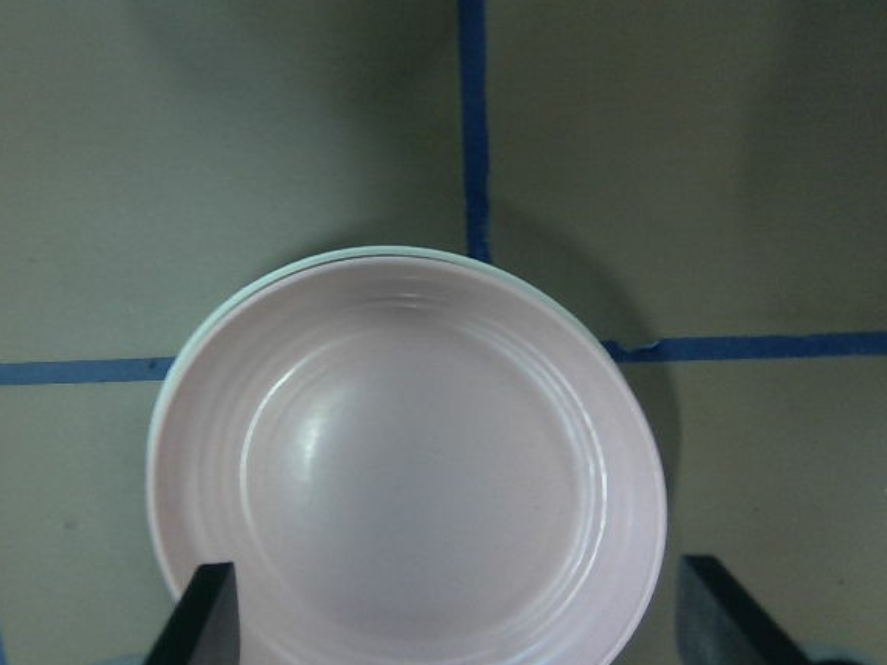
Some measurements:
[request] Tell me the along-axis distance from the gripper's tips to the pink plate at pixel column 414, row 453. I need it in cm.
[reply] 16.5 cm in the pointing direction.
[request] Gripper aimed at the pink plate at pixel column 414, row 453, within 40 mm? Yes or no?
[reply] Yes.
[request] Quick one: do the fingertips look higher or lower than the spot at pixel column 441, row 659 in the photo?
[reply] In the photo, the fingertips appear higher than the spot at pixel column 441, row 659.
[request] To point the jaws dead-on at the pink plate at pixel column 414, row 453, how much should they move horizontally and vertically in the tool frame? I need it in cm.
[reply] Go 0.4 cm to the left and 2.2 cm down.
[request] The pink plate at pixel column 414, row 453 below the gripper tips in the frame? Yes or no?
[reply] No.
